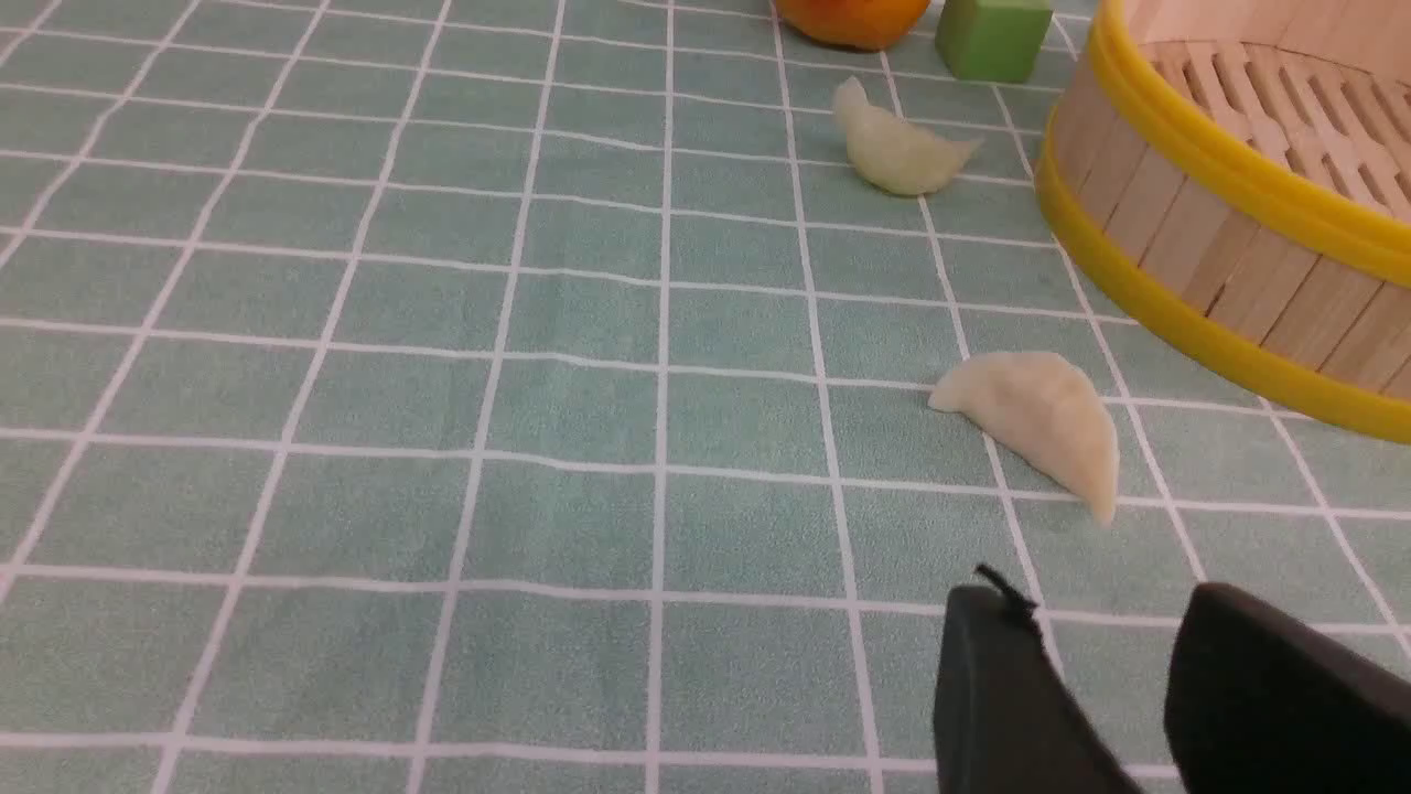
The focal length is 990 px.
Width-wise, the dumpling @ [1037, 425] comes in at 3 centimetres.
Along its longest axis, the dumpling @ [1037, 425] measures 5 centimetres.
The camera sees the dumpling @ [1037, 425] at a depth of 28 centimetres.
